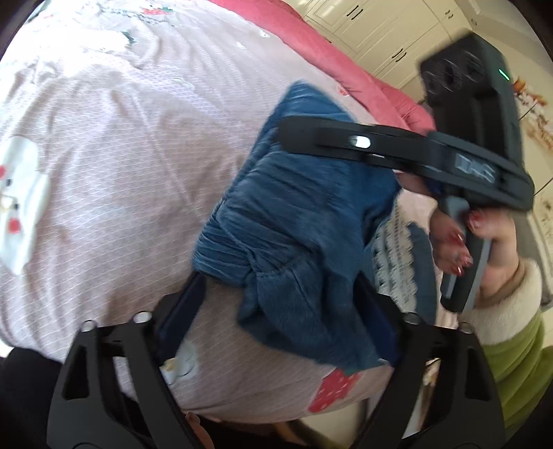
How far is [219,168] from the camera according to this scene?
162 millimetres

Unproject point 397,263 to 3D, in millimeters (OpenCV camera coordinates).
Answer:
(137, 48, 209)

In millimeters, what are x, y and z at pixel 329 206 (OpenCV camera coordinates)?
(26, -7, 103)

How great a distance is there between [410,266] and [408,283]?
0.026 metres

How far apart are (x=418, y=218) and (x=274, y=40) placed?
24.99 inches

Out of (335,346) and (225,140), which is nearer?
(335,346)

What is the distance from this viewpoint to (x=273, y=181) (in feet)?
0.332

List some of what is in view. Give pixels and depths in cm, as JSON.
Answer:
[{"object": "quilt", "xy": [331, 58], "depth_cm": 52.7}, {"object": "pants", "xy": [294, 221], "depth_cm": 10.0}, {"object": "bed sheet", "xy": [114, 145], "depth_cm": 10.9}]

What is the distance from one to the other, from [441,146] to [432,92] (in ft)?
0.372

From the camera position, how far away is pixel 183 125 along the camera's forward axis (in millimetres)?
156

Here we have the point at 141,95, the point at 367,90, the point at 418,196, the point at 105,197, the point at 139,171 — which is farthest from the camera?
the point at 367,90

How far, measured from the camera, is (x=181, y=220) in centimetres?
12.4

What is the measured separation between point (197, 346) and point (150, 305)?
0.034 meters

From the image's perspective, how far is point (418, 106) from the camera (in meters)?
0.837

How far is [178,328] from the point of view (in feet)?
0.244

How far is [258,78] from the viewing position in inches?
11.05

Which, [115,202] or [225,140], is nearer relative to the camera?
[115,202]

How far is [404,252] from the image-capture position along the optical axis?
22.5 cm
